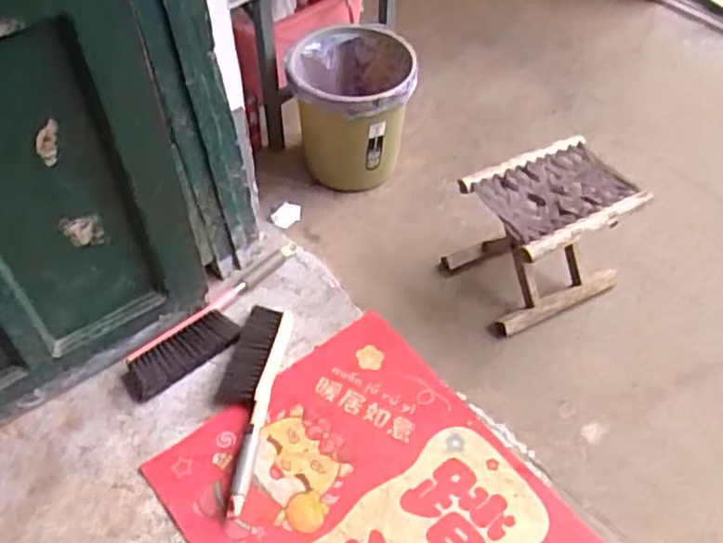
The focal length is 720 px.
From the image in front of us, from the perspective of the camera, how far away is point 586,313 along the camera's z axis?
137.3 centimetres

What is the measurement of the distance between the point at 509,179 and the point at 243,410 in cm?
62.5

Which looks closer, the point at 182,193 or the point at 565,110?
the point at 182,193

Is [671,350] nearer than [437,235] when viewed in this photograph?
Yes

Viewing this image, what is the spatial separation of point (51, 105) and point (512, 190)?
2.508 ft

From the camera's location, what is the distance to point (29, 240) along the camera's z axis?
3.553 feet

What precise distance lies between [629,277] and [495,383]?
36.7 centimetres

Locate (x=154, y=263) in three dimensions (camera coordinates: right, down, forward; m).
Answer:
(-0.358, -0.014, 1.241)

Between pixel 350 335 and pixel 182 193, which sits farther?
pixel 350 335

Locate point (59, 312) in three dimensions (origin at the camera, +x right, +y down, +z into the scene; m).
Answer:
(-0.499, 0.068, 1.185)

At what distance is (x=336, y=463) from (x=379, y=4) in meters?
1.098

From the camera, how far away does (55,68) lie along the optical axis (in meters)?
0.931

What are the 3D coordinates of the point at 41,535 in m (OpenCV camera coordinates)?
(-0.499, 0.411, 1.116)

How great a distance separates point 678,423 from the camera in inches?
48.67

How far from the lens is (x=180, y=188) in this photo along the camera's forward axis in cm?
116.3

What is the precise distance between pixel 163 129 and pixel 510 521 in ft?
2.650

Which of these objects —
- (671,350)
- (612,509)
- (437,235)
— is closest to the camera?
(612,509)

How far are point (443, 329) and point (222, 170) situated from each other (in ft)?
1.658

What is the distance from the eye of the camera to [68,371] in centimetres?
123.8

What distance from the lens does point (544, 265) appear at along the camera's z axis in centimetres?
138.7

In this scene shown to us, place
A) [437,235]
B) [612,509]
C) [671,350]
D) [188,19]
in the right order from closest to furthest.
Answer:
[188,19]
[612,509]
[671,350]
[437,235]

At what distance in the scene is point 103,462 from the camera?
1.197 metres

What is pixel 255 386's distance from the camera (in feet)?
4.157
